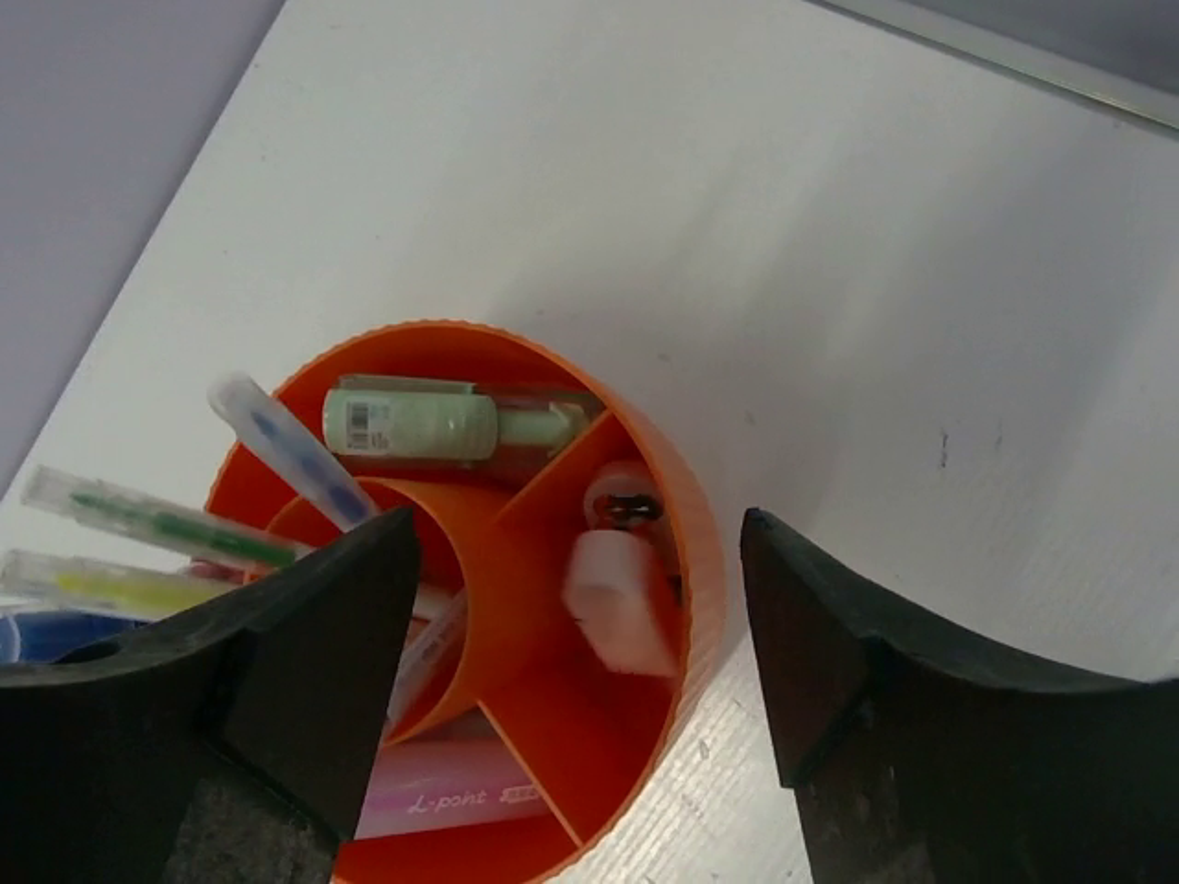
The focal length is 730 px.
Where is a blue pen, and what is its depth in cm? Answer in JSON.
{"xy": [260, 418], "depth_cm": 17.1}
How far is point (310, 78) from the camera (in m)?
0.34
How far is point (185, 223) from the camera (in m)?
0.35
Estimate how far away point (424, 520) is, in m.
0.17
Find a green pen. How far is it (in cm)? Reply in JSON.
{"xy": [96, 505], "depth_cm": 14.7}
